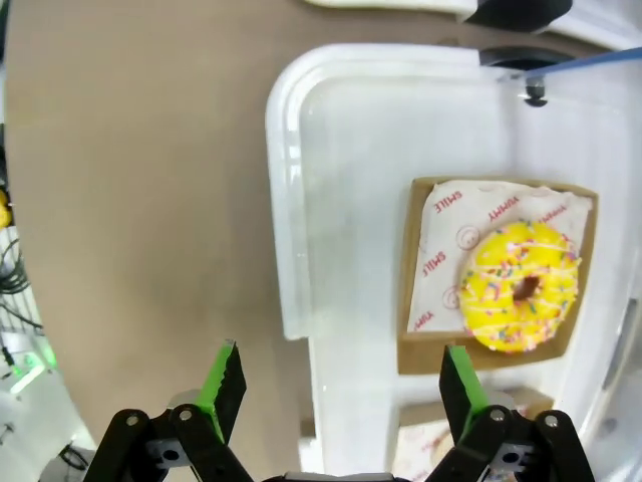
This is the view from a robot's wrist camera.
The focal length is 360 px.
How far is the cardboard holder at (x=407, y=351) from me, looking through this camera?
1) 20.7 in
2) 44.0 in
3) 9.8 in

3

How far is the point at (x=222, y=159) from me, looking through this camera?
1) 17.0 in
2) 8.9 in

2

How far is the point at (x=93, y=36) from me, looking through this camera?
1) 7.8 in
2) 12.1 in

1

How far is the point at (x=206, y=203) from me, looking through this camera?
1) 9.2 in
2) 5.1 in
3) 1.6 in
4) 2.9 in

1

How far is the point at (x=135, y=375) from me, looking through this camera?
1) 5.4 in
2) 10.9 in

2

